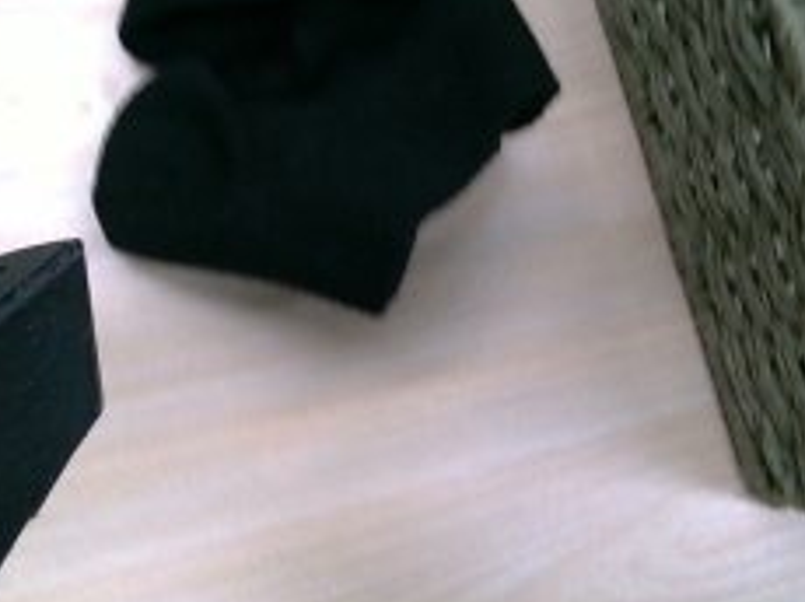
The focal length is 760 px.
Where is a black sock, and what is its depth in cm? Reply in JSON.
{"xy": [320, 113], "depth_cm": 21.4}
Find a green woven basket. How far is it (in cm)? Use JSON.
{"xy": [729, 180], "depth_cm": 19.3}
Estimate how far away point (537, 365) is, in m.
0.215
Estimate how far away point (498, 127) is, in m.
0.216
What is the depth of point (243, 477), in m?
0.201
